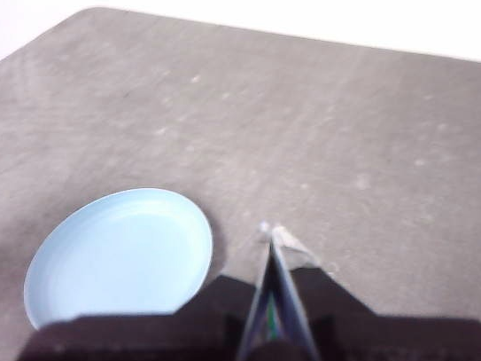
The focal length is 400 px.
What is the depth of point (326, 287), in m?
0.091
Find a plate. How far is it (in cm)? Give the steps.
Position in the image: (119, 259)
Opposite edges: (30, 264), (212, 244)
Apparent size = sqrt((212 - 30)^2 + (264 - 244)^2) = 183 px
Real size ≈ 20.4 cm
Depth = focal length * real size / apparent size = 400 * 20.4 / 183 = 44.6 cm
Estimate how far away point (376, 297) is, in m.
0.411
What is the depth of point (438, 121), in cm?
59.0
